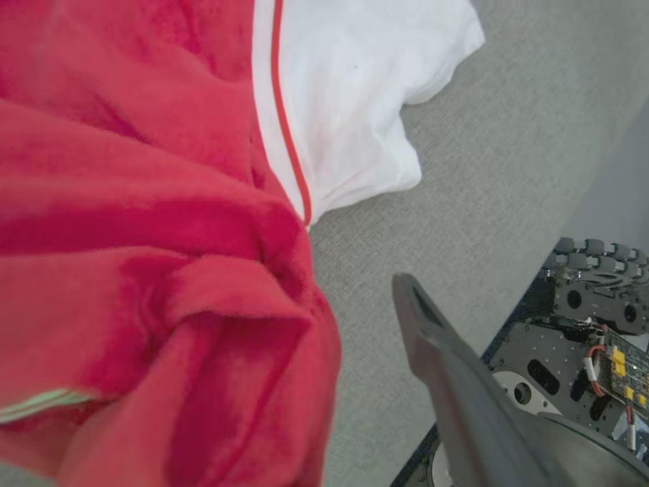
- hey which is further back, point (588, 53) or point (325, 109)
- It would be point (588, 53).
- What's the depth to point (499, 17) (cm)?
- Depth: 21.3 centimetres.
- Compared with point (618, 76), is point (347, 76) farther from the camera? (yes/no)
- no
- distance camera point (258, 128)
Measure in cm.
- The camera is 14.6 centimetres from point (258, 128).
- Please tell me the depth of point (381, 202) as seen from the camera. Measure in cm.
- 17.8 centimetres, roughly.
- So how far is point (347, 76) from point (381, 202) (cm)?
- It's about 6.5 centimetres.
